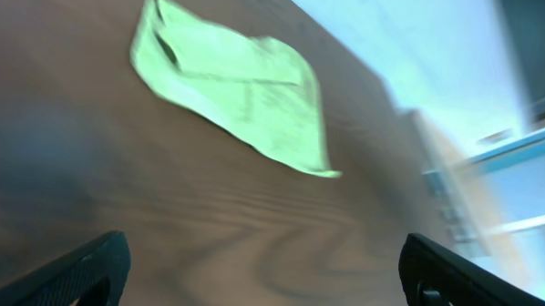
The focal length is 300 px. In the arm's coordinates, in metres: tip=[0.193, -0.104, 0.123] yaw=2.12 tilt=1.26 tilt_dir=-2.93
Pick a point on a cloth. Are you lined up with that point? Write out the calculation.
Cloth: at (240, 78)
Spot straight below the gripper: (89, 299)
Error right in the image ≈ 0.090 m
Error up in the image ≈ 0.266 m
Image right, in the arm's axes = (cos(yaw), sin(yaw)) = (cos(2.12), sin(2.12)) = (-0.522, 0.853)
Image up, in the arm's axes = (-sin(yaw), cos(yaw)) = (-0.853, -0.522)
Move = error right · image right + error up · image up = 0.090 · (-0.522, 0.853) + 0.266 · (-0.853, -0.522) = (-0.274, -0.062) m
Target = tip + move = (0.193, -0.104) + (-0.274, -0.062) = (-0.081, -0.166) m
Length of the move = √((-0.274)² + (-0.062)²) = 0.281 m
Lined up (within 0.02 m)? 0.281 ≥ 0.02, so no
